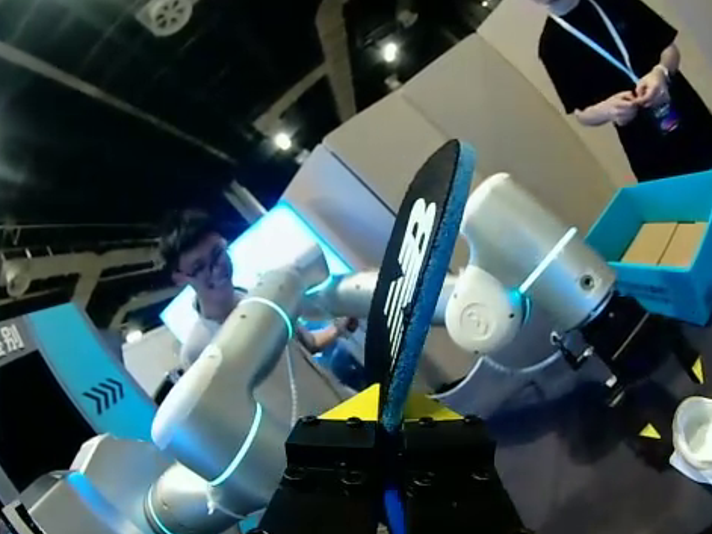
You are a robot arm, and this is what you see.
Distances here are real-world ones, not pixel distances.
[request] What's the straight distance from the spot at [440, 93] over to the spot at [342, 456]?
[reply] It's about 226 cm.
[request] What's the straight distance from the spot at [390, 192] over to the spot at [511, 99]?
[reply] It's about 116 cm.
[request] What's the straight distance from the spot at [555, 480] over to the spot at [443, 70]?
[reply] It's about 231 cm.
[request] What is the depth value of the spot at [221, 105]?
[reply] That's 381 cm.
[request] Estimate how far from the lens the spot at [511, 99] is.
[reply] About 182 cm.
